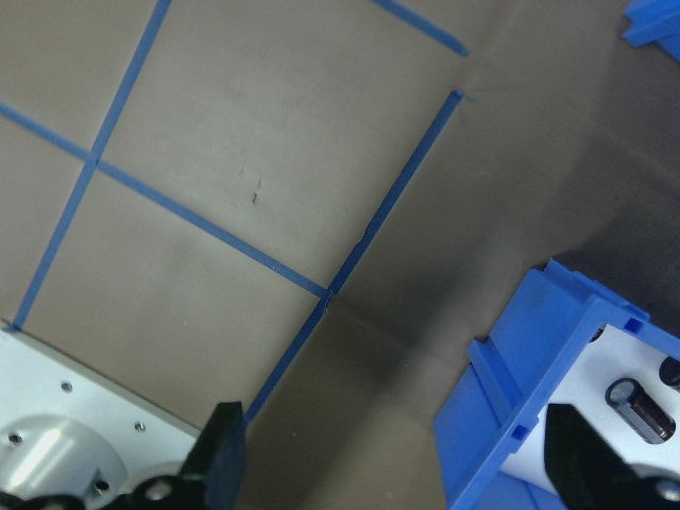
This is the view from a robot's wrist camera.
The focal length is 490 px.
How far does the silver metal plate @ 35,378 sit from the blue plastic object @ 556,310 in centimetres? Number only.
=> 47.4
